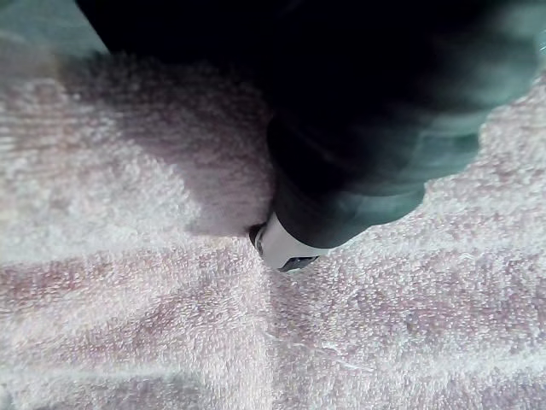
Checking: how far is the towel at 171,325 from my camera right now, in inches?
5 inches.
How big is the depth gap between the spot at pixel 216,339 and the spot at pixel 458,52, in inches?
The spot at pixel 216,339 is 4 inches farther back.
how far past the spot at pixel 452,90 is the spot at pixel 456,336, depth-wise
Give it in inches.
Looks like 3 inches.
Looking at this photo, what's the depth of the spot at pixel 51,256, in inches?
I'd say 4 inches.
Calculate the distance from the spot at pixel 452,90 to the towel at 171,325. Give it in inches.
~5 inches
